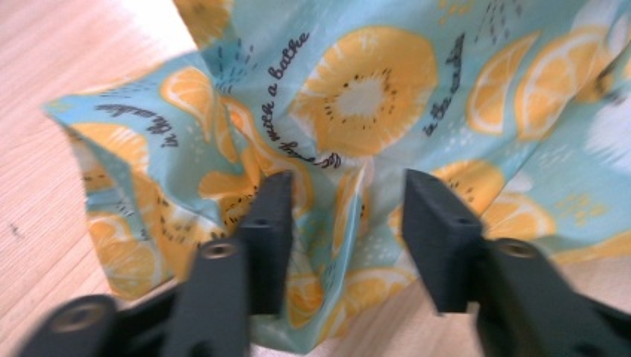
closest between the spot at pixel <63, 274> and the spot at pixel <58, 26>	The spot at pixel <63, 274>.
depth reading for the spot at pixel <249, 232>	72 mm.
the spot at pixel <125, 18> observed depth	272 mm.
